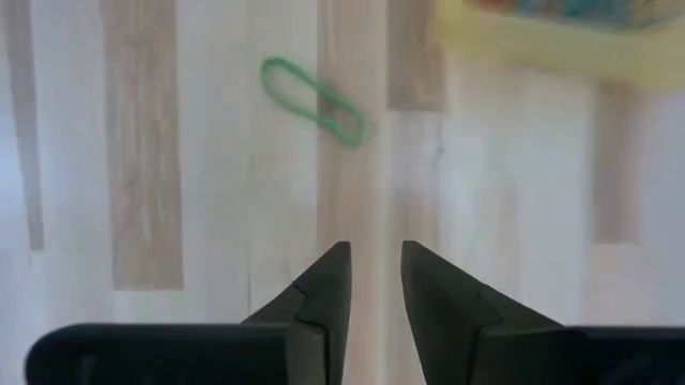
> is the spot at (x=445, y=263) more distant from the lens than the bin @ (x=557, y=41)
No.
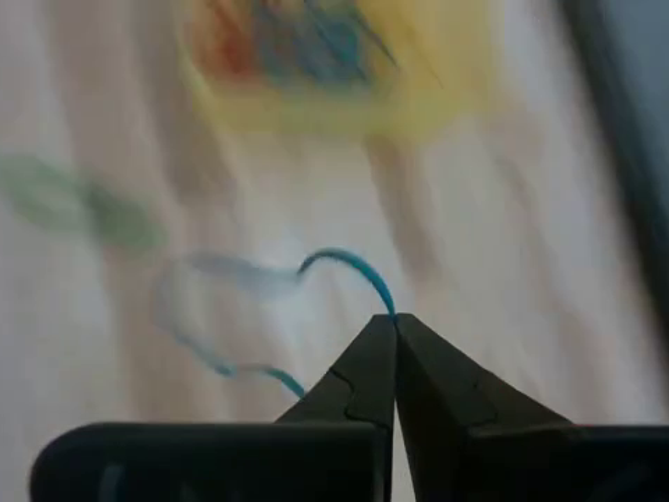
> is the bin @ (x=321, y=63) more distant from the lens than the spot at (x=632, y=41)
No.
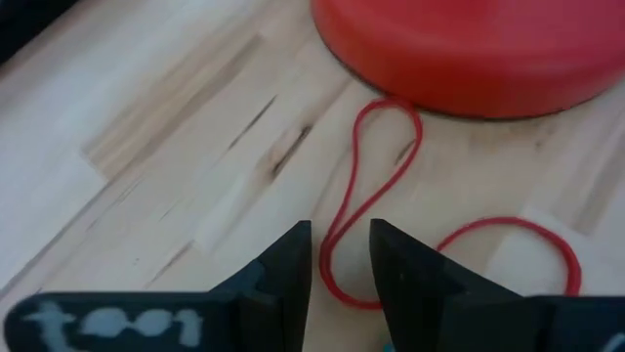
> is the spot at (x=565, y=76) more distant from the lens than the worktop @ (x=145, y=147)
No.
